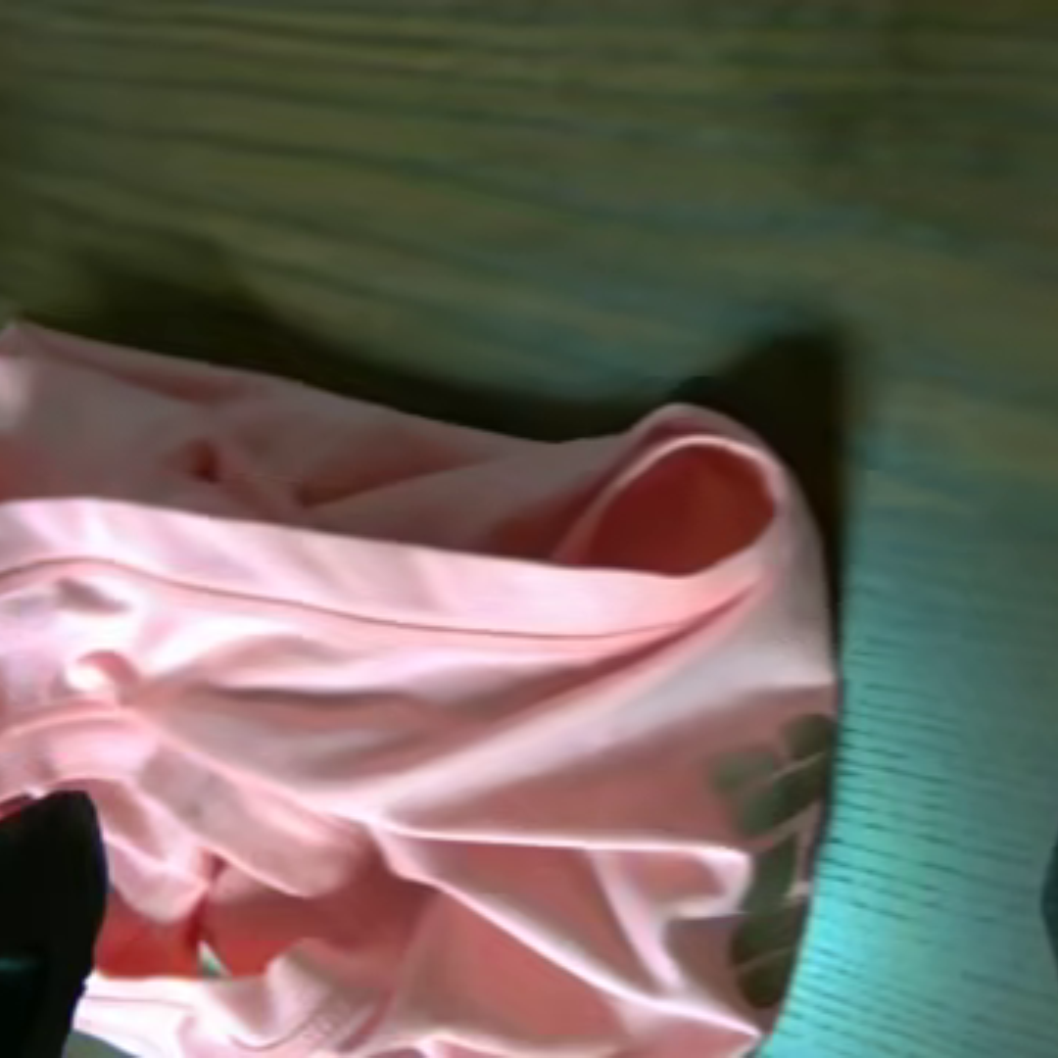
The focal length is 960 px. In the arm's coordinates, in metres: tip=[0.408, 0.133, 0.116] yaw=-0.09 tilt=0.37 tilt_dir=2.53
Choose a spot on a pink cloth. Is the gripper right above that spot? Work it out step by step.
Pink cloth: pixel (412, 659)
Where the gripper would land: (726, 612)
Offset right in the picture ≈ -0.061 m
Offset up in the picture ≈ -0.016 m
Picture right, in the arm's axes = (cos(yaw), sin(yaw)) = (cos(-0.09), sin(-0.09)) = (0.996, -0.090)
Picture up, in the arm's axes = (-sin(yaw), cos(yaw)) = (0.090, 0.996)
Move = offset right × picture right + offset up × picture up = -0.061 × (0.996, -0.090) + (-0.016) × (0.090, 0.996) = (-0.062, -0.010) m
Target = tip + move = (0.408, 0.133) + (-0.062, -0.010) = (0.346, 0.123) m
Distance to move = √((-0.062)² + (-0.010)²) = 0.063 m
Lined up (within 0.02 m)? 0.063 ≥ 0.02, so no
